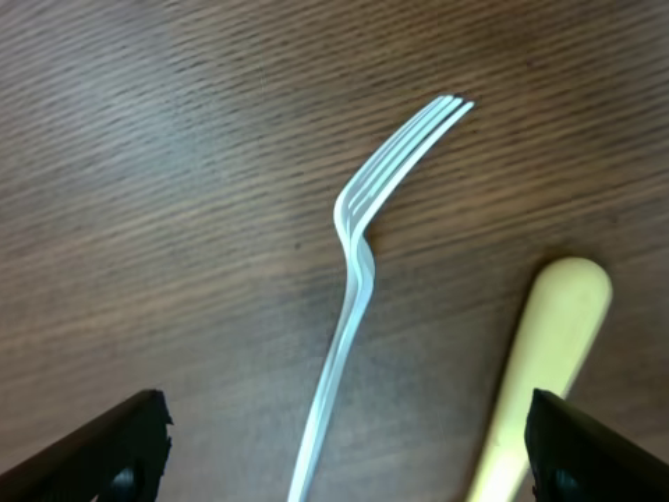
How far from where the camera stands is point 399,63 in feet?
0.406

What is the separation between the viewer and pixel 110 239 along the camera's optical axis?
0.494ft

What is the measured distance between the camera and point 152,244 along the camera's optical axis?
149 mm

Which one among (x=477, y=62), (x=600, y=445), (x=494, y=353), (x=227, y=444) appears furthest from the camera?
(x=227, y=444)

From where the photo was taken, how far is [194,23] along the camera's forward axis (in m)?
0.128

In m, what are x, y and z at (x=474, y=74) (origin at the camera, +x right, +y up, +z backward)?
(0.038, 0.048, -0.122)

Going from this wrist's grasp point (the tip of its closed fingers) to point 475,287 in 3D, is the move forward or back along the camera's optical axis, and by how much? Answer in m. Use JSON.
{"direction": "forward", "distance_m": 0.044}

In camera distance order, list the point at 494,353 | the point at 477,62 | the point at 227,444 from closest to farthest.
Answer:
the point at 477,62 < the point at 494,353 < the point at 227,444

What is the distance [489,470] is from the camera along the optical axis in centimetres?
15.3

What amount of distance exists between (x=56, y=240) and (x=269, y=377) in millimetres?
85

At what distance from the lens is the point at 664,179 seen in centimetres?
12.3

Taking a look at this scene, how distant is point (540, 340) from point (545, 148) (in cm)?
5.7

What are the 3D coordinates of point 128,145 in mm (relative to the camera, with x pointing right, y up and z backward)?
(-63, 32, -140)

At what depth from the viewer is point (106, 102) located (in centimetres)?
13.7

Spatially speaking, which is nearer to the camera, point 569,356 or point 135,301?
point 569,356

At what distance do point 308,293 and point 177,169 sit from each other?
0.184 feet

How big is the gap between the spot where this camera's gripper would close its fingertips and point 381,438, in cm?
7.4

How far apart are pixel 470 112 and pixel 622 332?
84 mm

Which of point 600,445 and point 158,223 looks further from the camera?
point 158,223

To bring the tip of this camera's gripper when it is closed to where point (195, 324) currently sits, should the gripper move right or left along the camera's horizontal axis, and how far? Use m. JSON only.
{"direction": "left", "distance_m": 0.050}

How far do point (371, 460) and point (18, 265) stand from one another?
0.463ft

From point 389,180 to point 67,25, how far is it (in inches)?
4.07

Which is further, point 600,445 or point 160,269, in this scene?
point 160,269

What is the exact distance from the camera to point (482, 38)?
0.391ft

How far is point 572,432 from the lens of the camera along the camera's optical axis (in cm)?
7.5

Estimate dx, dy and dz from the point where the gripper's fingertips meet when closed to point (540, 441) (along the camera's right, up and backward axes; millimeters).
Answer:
(38, -4, 8)

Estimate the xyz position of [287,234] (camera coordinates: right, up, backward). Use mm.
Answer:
(-14, 5, -142)
